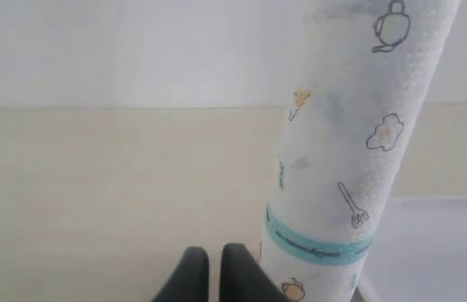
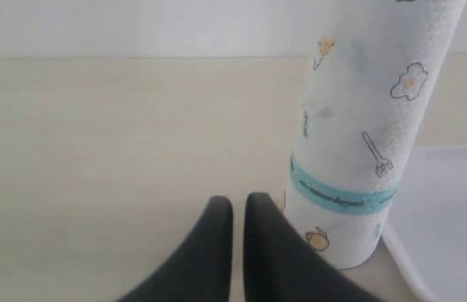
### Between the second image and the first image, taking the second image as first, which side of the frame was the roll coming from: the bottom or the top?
The top

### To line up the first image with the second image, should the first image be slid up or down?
Up

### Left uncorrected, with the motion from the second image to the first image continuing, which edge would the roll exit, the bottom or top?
Bottom

